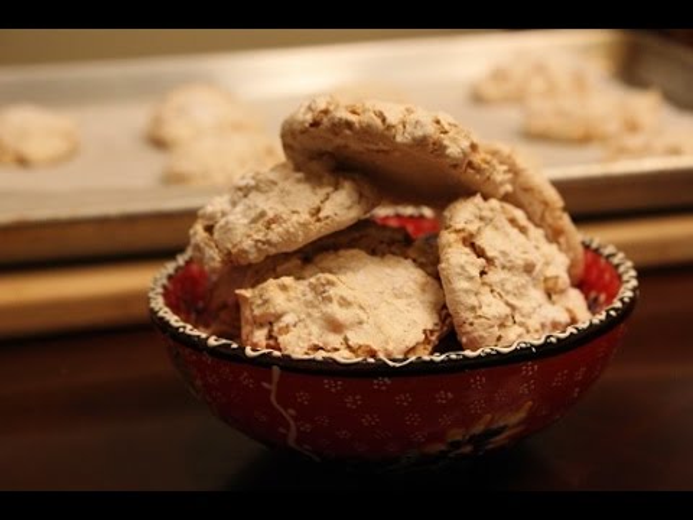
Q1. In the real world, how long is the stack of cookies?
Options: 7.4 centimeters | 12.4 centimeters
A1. 12.4 centimeters

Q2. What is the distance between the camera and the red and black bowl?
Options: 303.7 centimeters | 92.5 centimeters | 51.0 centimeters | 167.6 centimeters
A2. 51.0 centimeters

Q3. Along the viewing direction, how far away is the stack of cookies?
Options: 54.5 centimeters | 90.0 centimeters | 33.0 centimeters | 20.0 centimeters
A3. 54.5 centimeters

